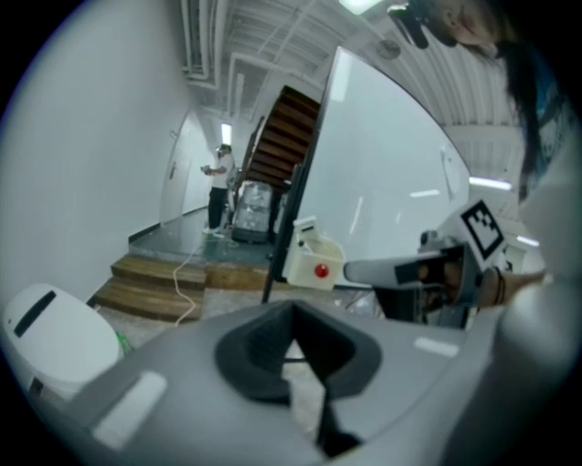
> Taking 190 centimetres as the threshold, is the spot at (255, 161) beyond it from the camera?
Yes.
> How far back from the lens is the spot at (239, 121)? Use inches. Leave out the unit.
93.0
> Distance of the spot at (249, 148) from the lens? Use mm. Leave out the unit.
2748
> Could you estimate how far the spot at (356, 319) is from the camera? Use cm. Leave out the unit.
7.1
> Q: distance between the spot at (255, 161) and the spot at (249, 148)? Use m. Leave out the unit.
0.480
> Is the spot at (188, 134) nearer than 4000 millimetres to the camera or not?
Yes.
